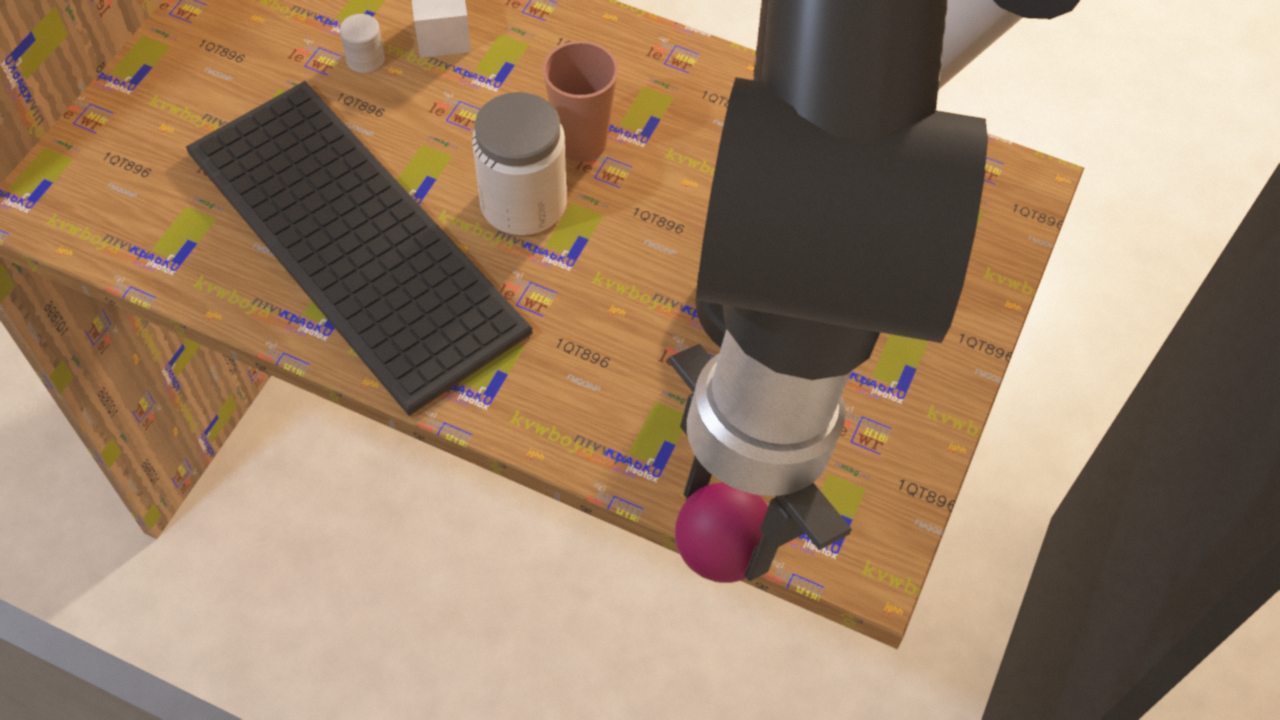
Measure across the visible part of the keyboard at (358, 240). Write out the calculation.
Actual size ≈ 13.2 cm
Edge pixels: (302, 288), (411, 196)
Size in pixels = √((411 − 302)² + (288 − 196)²) = 143 px
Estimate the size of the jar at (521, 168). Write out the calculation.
Actual size ≈ 12.7 cm
Edge pixels: (512, 92), (529, 233)
Size in pixels = √((529 − 512)² + (233 − 92)²) = 142 px
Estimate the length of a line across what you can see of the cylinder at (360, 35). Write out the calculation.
Actual size ≈ 5.5 cm
Edge pixels: (356, 14), (367, 72)
Size in pixels = √((367 − 356)² + (72 − 14)²) = 59 px
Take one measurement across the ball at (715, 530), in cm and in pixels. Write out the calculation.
Actual size ≈ 4.6 cm
Edge pixels: (678, 517), (755, 545)
Size in pixels = √((755 − 678)² + (545 − 517)²) = 82 px
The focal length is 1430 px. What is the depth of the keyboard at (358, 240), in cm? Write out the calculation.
Depth = focal length × actual size ÷ size in pixels = 1430 × 13.2 ÷ 143 = 132.0 cm
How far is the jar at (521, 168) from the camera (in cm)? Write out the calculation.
Depth = focal length × actual size ÷ size in pixels = 1430 × 12.7 ÷ 142 = 127.9 cm
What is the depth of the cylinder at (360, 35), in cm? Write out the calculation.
Depth = focal length × actual size ÷ size in pixels = 1430 × 5.5 ÷ 59 = 133.3 cm
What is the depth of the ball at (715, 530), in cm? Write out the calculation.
Depth = focal length × actual size ÷ size in pixels = 1430 × 4.6 ÷ 82 = 80.2 cm
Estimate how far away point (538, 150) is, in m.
1.198
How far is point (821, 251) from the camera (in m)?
0.568
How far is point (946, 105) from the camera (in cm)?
226.3
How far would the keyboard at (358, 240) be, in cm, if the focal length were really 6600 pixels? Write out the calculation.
Depth = focal length × actual size ÷ size in pixels = 6600 × 13.2 ÷ 143 = 609.2 cm
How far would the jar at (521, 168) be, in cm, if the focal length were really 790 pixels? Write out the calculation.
Depth = focal length × actual size ÷ size in pixels = 790 × 12.7 ÷ 142 = 70.7 cm
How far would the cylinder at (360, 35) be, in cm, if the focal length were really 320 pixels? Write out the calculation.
Depth = focal length × actual size ÷ size in pixels = 320 × 5.5 ÷ 59 = 29.8 cm
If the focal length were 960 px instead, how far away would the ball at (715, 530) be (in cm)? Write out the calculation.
Depth = focal length × actual size ÷ size in pixels = 960 × 4.6 ÷ 82 = 53.9 cm
